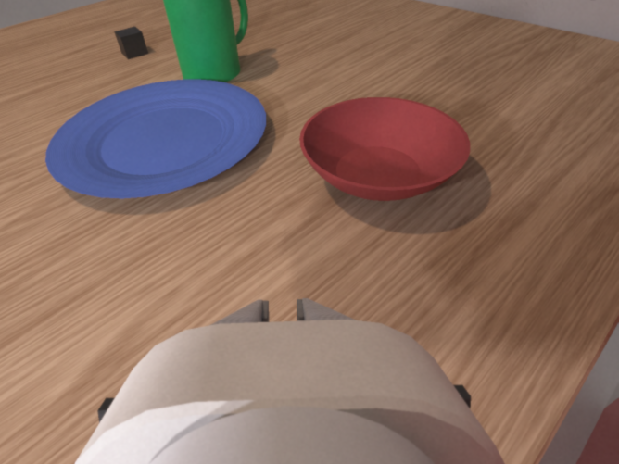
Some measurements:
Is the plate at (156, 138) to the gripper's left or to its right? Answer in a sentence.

For alignment with the plate at (156, 138), the direction of travel is left.

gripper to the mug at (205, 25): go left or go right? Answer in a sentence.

With the gripper as reference, the mug at (205, 25) sits to the left.

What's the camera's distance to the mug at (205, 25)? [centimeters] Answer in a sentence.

Relative to the camera, the mug at (205, 25) sits at a depth of 42.0 centimeters.

